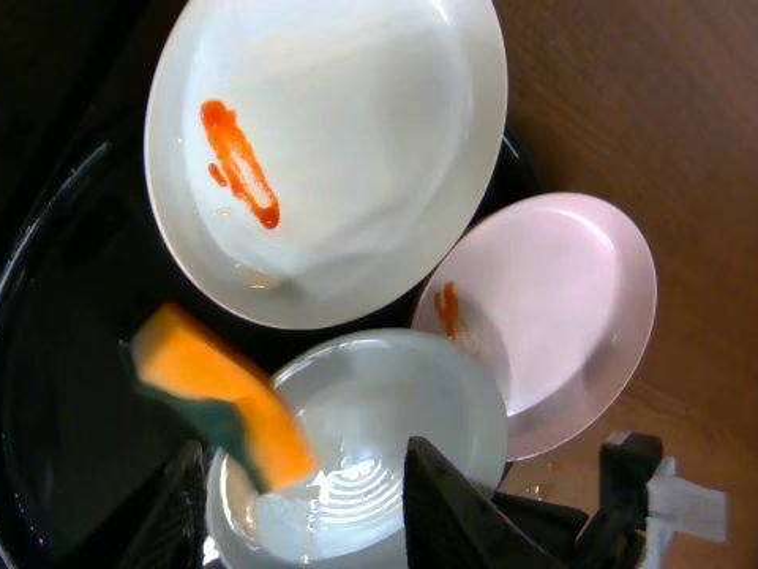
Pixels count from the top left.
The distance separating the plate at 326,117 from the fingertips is 7.7 in.
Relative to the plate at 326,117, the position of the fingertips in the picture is lower.
